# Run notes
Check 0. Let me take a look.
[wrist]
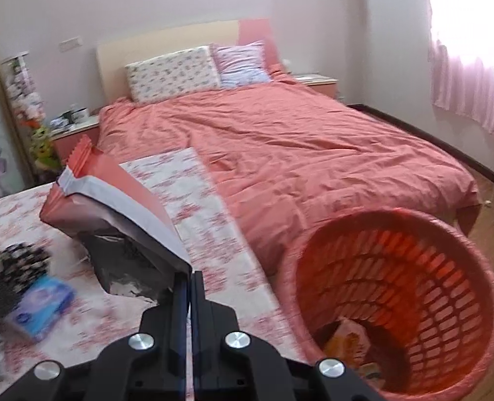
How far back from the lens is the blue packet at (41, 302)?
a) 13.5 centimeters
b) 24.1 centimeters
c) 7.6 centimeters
b)

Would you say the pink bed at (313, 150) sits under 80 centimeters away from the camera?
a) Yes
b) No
b)

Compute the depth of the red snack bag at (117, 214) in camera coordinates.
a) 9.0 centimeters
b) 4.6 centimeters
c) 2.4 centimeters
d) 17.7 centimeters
a)

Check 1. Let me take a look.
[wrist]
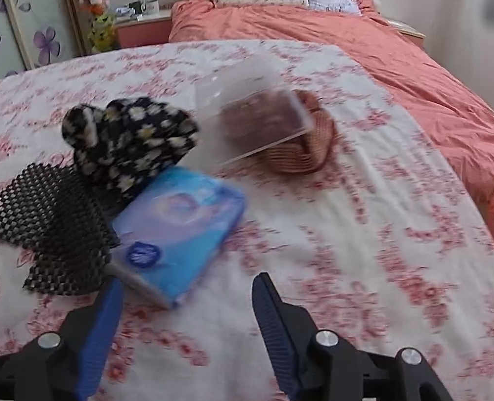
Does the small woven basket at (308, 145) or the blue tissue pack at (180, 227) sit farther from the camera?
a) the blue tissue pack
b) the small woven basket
b)

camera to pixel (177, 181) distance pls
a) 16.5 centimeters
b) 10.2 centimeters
a)

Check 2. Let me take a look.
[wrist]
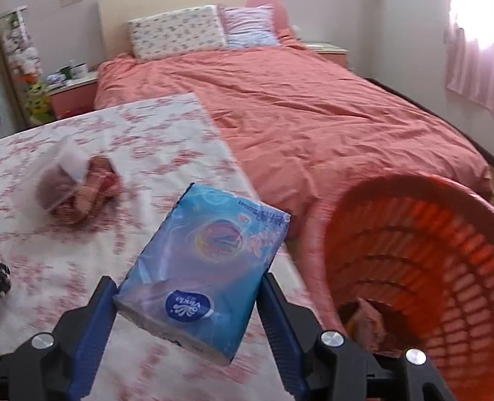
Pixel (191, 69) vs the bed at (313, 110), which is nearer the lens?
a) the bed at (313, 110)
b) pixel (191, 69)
a)

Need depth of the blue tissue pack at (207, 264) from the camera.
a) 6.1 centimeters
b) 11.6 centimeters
b)

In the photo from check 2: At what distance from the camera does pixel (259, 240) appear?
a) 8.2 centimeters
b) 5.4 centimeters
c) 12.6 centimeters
c)

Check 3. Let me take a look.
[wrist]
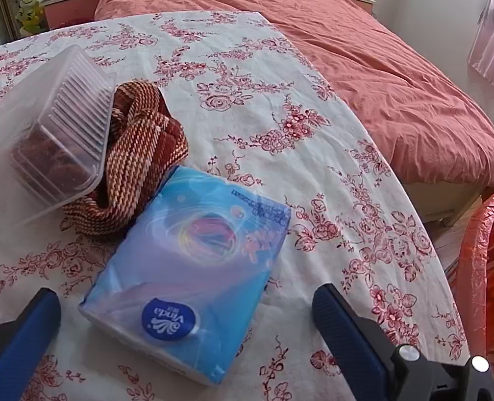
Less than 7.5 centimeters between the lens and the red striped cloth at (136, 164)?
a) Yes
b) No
b)

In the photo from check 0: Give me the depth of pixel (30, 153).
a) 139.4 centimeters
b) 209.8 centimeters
b)

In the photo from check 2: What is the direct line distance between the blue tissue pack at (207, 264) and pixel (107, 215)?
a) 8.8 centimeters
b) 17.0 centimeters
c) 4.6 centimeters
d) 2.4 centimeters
b)

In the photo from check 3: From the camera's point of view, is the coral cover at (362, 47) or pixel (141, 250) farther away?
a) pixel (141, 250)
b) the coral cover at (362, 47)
b)

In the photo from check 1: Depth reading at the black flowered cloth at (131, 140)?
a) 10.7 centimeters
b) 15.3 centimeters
b)

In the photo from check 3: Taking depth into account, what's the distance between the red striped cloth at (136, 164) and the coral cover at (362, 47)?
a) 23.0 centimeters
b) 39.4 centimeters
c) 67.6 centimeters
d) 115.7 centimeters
d)

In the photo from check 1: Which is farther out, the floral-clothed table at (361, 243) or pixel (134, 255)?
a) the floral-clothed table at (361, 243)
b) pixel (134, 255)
a)

